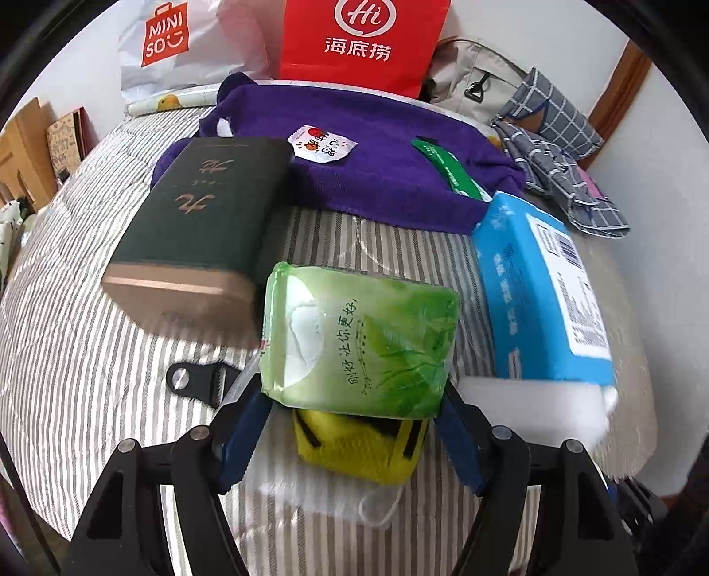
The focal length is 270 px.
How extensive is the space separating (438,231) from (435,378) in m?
0.163

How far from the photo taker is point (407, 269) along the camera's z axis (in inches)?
7.75

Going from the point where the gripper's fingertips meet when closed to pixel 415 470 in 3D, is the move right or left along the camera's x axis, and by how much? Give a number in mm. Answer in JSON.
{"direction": "right", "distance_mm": 38}

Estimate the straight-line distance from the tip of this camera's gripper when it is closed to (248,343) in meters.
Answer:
0.055

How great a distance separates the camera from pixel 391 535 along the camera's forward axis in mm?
113

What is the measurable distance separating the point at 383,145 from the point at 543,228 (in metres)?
0.194

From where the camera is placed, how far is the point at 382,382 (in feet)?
0.304

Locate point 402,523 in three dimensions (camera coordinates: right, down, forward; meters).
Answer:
(0.030, 0.123, 0.117)

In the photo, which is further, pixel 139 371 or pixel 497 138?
pixel 497 138

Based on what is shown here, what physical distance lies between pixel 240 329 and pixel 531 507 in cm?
23.3

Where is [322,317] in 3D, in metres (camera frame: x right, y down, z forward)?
(-0.009, 0.003, 0.092)

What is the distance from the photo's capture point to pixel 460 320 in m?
0.185

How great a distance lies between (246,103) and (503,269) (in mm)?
335

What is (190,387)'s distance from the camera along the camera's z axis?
126mm

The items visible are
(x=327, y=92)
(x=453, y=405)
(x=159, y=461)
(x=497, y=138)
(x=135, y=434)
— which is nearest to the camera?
(x=159, y=461)

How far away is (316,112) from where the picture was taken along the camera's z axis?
0.276m

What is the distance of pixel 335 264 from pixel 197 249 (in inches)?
4.06

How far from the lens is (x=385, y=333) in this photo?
0.302ft

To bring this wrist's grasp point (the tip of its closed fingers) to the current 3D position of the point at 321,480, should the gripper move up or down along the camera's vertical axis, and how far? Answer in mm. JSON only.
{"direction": "down", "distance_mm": 57}

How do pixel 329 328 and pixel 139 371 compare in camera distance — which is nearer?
pixel 329 328

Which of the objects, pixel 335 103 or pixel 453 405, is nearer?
pixel 453 405

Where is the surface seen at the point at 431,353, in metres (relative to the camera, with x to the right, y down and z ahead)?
(0.029, 0.016, 0.093)

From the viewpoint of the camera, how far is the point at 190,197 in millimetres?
110

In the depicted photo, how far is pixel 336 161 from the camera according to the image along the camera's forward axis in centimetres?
23.4

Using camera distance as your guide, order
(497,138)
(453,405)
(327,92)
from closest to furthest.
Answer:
(453,405) → (327,92) → (497,138)

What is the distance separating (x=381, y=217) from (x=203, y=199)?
0.136m

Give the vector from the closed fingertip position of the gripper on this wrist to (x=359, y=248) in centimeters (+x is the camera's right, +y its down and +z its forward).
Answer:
(0.7, -7.8, 6.6)
